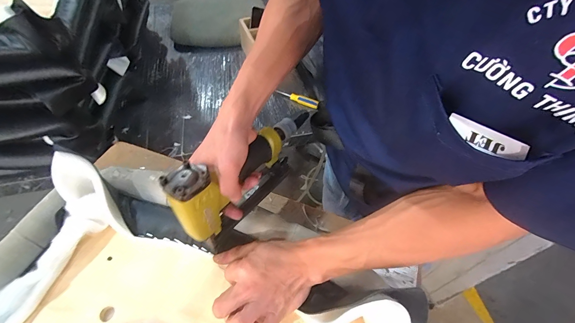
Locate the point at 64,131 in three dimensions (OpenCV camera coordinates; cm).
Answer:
(-55.9, -7.4, 72.9)

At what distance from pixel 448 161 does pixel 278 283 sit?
24.1 cm

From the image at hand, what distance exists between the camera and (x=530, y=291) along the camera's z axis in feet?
4.957

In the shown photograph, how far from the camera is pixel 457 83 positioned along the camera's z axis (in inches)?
7.69

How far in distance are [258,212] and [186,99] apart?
854mm

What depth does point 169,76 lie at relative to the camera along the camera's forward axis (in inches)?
48.44

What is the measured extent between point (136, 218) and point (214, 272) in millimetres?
156

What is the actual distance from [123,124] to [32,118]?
1.147ft

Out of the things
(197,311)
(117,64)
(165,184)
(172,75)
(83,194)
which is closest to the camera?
(165,184)

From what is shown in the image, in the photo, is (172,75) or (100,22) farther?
(172,75)

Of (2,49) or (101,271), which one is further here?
(2,49)

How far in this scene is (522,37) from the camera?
158 mm

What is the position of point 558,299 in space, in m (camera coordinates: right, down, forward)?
(1.415, 0.722, 1.524)

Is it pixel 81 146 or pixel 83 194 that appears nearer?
pixel 83 194

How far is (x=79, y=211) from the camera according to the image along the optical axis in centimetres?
42.3

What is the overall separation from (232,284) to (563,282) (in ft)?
6.360

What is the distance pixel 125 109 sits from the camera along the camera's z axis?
105.3 cm

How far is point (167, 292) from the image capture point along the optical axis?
0.391 meters

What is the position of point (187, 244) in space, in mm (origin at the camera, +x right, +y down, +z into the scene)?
(-147, 123, 428)

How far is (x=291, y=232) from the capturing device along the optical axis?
42.6 centimetres

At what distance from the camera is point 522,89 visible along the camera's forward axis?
0.177m

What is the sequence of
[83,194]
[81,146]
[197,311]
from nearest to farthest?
[197,311], [83,194], [81,146]

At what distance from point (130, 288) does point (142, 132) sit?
2.460 feet
